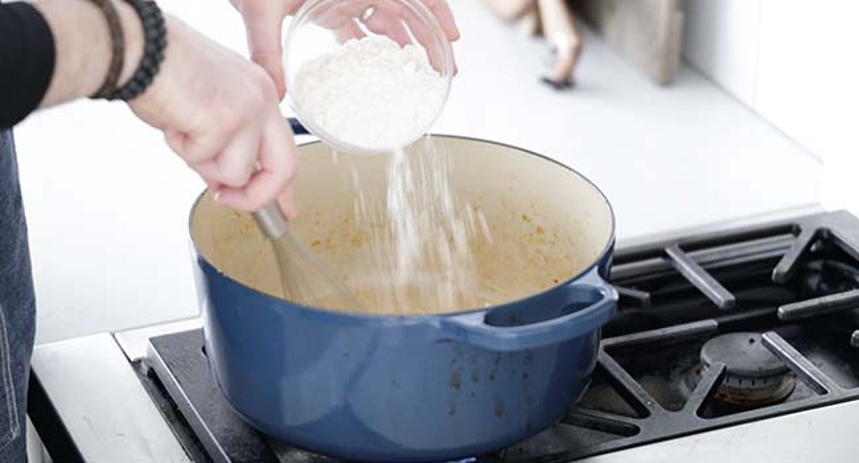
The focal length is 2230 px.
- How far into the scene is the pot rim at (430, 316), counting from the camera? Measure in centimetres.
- about 126.9 cm
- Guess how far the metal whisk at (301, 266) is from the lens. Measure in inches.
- about 55.5 in
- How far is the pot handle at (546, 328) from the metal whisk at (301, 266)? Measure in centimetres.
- about 20.8 cm
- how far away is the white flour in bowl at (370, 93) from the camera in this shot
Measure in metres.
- about 1.461 m
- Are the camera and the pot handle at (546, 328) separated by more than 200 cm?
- no
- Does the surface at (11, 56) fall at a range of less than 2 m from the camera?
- yes
